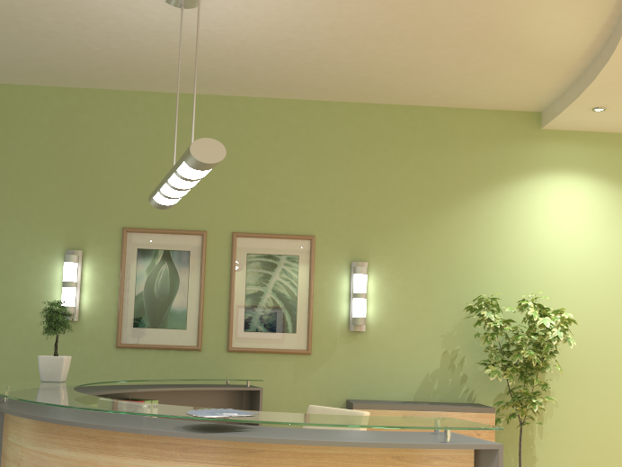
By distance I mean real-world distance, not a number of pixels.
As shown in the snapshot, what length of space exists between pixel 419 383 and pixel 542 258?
1513mm

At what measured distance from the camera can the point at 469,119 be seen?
22.9ft

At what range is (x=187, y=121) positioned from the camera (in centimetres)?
680

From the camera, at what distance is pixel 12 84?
22.1 ft

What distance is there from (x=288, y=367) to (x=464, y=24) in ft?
9.97

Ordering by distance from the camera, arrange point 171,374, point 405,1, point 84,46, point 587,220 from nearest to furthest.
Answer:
1. point 405,1
2. point 84,46
3. point 171,374
4. point 587,220

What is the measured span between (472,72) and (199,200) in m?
2.42

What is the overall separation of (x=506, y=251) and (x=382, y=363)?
1.43 metres

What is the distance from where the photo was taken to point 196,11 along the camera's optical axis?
16.9 feet

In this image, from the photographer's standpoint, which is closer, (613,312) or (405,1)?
(405,1)

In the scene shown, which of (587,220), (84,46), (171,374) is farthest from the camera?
(587,220)

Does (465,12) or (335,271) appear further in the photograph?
(335,271)

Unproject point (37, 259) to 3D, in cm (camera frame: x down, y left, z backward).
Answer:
(22, 226, -655)

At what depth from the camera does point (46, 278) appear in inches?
257

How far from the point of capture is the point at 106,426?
3.03m

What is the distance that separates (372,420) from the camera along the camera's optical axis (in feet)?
9.81

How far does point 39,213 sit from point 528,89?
412 cm

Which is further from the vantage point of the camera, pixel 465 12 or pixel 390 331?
pixel 390 331

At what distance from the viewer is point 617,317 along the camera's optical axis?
6824mm

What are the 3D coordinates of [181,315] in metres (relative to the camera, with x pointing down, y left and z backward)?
(0.68, 1.08, -6.57)

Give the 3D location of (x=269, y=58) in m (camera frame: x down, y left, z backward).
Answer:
(-1.29, 0.31, -5.93)

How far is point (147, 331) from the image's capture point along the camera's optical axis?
6.53 metres

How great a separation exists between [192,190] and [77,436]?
3.70 meters
